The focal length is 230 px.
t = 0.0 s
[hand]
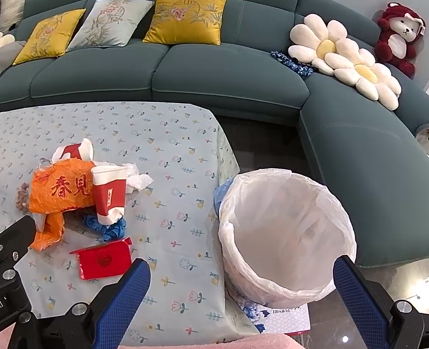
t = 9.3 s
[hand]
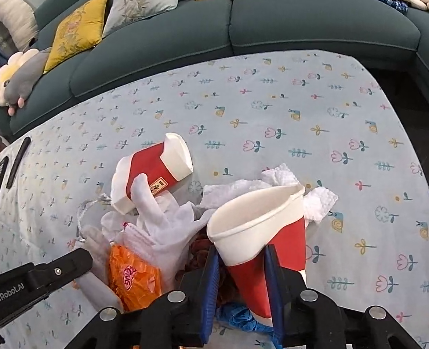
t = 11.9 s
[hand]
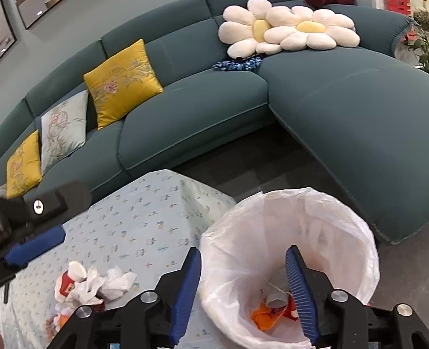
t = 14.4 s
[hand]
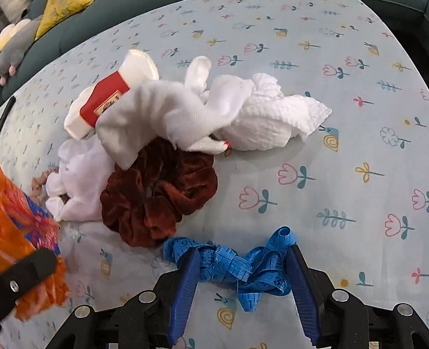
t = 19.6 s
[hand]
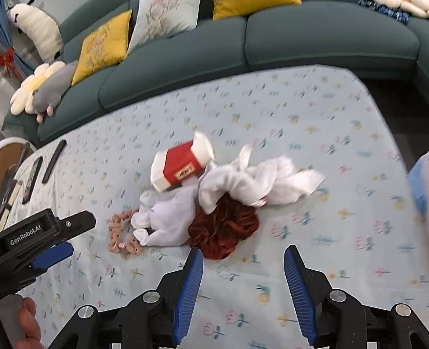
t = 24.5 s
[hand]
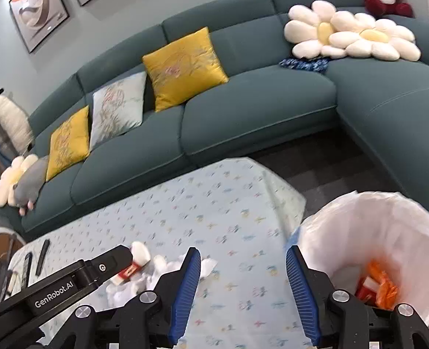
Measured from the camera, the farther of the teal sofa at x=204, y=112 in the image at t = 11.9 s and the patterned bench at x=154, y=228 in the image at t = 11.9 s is the teal sofa.
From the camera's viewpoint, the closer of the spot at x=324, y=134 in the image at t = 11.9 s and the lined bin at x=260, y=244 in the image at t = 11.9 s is the lined bin at x=260, y=244 in the image at t = 11.9 s.
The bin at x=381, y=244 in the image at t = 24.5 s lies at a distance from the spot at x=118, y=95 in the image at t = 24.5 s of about 54.1 inches.
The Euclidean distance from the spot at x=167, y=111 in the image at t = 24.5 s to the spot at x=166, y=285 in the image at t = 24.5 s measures 46.2 inches.
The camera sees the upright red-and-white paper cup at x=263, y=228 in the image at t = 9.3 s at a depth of 4.5 inches.
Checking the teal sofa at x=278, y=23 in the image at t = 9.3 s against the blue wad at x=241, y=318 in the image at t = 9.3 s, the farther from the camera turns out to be the teal sofa.
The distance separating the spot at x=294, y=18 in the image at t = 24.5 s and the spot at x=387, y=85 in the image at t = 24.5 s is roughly 30.0 inches.
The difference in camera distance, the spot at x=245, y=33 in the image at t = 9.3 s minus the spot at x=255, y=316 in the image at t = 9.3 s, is 19.0 inches.
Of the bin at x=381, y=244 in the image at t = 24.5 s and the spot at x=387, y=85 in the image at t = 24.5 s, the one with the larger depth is the spot at x=387, y=85 in the image at t = 24.5 s.
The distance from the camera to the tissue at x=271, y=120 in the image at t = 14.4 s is 5.1 inches.
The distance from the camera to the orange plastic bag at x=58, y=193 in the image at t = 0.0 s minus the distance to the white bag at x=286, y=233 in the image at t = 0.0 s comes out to -8.7 inches.
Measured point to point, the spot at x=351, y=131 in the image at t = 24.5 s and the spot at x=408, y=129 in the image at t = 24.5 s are 10.6 inches apart.
